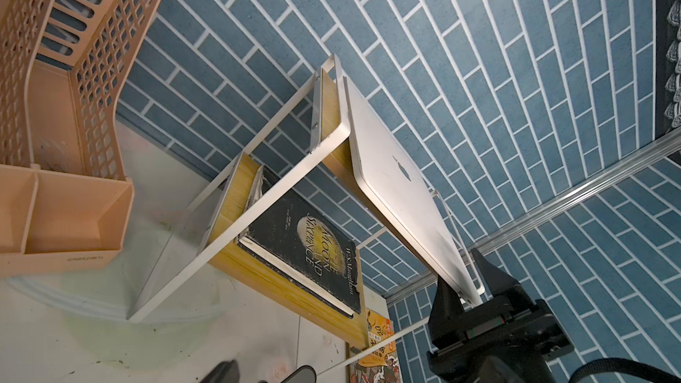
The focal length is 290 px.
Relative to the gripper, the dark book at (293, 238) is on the left.
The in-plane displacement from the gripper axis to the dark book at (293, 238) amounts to 3.6 inches to the left and 5.8 inches down.
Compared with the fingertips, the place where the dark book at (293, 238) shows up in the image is higher.
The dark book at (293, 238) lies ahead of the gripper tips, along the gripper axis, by 11.1 inches.
